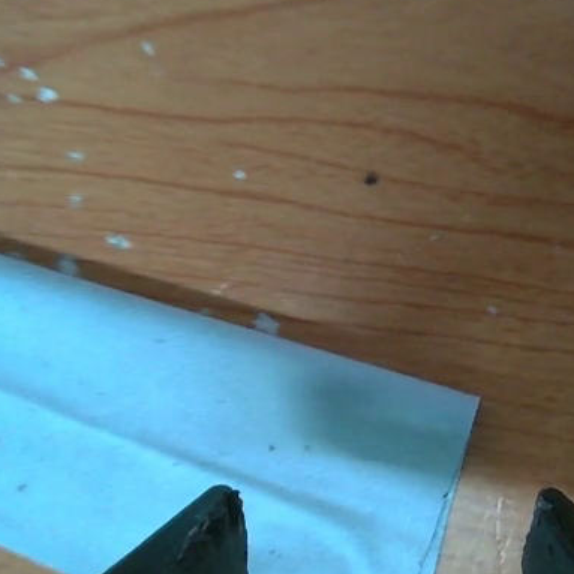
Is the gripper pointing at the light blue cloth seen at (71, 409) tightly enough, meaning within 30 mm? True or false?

false

